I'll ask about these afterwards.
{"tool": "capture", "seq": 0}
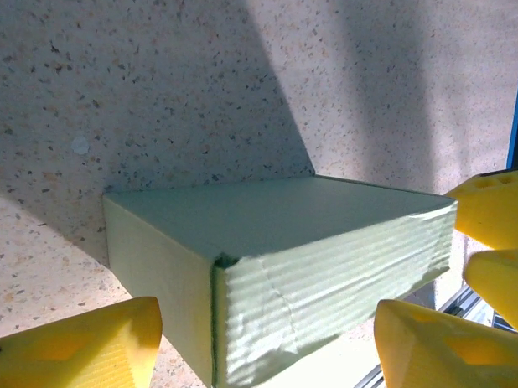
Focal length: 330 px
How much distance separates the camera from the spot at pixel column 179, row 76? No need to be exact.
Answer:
Looking through the camera, the spot at pixel column 179, row 76 is about 17cm away.
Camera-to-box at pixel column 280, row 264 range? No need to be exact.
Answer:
From the lens, the box at pixel column 280, row 264 is about 9cm away.
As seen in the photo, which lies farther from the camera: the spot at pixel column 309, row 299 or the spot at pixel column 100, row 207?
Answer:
When the spot at pixel column 309, row 299 and the spot at pixel column 100, row 207 are compared by camera distance, the farther is the spot at pixel column 100, row 207.
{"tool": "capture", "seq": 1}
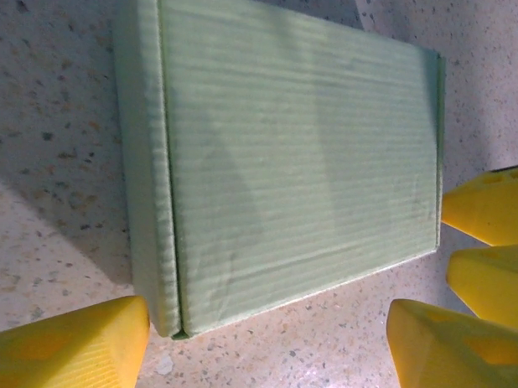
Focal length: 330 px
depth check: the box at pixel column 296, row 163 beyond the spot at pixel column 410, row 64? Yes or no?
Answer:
No
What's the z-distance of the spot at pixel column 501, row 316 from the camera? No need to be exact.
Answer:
The z-distance from the camera to the spot at pixel column 501, row 316 is 11cm.
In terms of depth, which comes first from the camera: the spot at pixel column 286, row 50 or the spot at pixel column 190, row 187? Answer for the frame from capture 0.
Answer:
Comparing the spot at pixel column 286, row 50 and the spot at pixel column 190, row 187, the smaller distance from the camera belongs to the spot at pixel column 190, row 187.
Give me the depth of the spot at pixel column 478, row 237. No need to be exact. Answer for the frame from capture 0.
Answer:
The spot at pixel column 478, row 237 sits 19cm from the camera.
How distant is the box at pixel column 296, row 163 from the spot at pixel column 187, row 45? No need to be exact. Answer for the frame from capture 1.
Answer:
The distance of the spot at pixel column 187, row 45 from the box at pixel column 296, row 163 is about 5cm.
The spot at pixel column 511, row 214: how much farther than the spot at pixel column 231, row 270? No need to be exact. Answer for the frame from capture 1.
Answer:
The spot at pixel column 511, row 214 is more remote from the camera than the spot at pixel column 231, row 270 by 6cm.
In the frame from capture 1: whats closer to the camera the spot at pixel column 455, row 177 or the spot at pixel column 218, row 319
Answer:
Of the spot at pixel column 455, row 177 and the spot at pixel column 218, row 319, nearest the camera position is the spot at pixel column 218, row 319.
